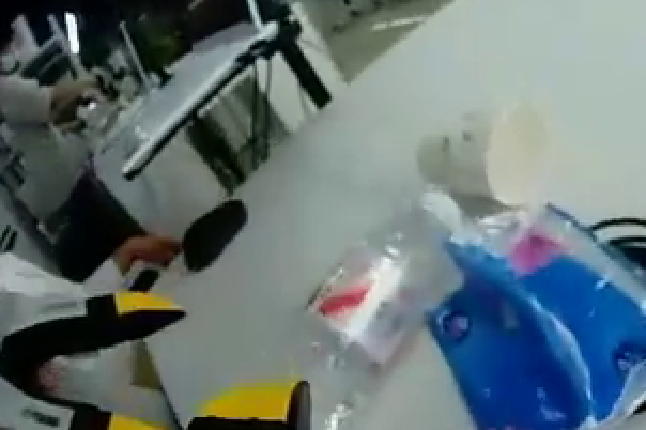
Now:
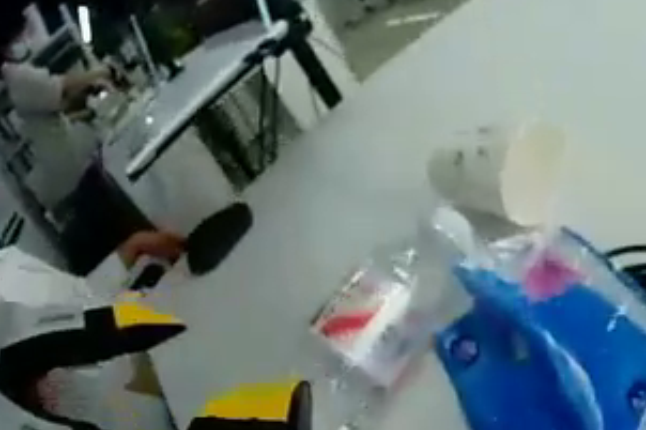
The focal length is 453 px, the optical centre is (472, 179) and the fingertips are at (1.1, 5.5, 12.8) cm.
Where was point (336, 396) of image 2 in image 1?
[334, 373]
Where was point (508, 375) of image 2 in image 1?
[499, 346]
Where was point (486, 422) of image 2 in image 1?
[479, 394]
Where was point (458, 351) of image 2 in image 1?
[451, 327]
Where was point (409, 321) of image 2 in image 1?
[402, 298]
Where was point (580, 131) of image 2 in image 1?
[563, 117]
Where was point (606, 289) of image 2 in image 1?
[590, 260]
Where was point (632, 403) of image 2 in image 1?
[618, 363]
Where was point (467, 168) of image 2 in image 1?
[454, 153]
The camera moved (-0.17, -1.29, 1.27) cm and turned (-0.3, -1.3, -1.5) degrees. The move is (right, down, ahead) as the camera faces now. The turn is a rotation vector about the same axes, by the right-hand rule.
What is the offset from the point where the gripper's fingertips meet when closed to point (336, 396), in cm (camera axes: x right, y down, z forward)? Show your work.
Same point in image 1: (334, 373)
Lens distortion: too large to triangulate
Estimated depth ≈ 25.4 cm
Right of the camera ≈ -8.6 cm
Down from the camera ≈ 13.8 cm
Offset = (right, down, depth) - fingertips = (-8.6, 13.8, 25.4) - (1.1, 5.5, 12.8) = (-9.7, 8.3, 12.6) cm
Between the fingers? no
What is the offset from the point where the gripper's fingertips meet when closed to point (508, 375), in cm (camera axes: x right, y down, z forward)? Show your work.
Same point in image 1: (499, 346)
Lens distortion: too large to triangulate
Estimated depth ≈ 21.1 cm
Right of the camera ≈ 1.8 cm
Down from the camera ≈ 9.8 cm
Offset = (right, down, depth) - fingertips = (1.8, 9.8, 21.1) - (1.1, 5.5, 12.8) = (0.7, 4.3, 8.3) cm
Between the fingers? no
